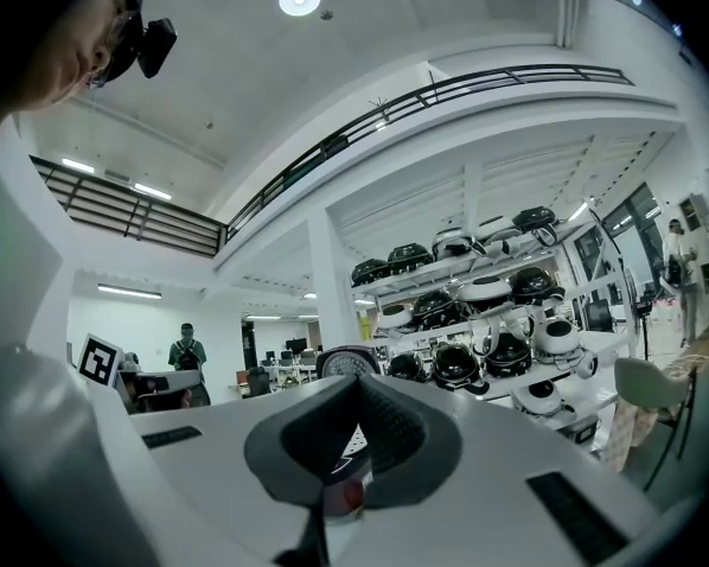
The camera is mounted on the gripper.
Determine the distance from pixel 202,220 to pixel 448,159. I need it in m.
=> The direct distance between pixel 202,220 and pixel 448,159 works out to 4.05 m.
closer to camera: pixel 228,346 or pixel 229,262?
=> Of pixel 228,346 and pixel 229,262, the one in front from the camera's view is pixel 229,262.
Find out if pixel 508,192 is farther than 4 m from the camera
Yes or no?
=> No
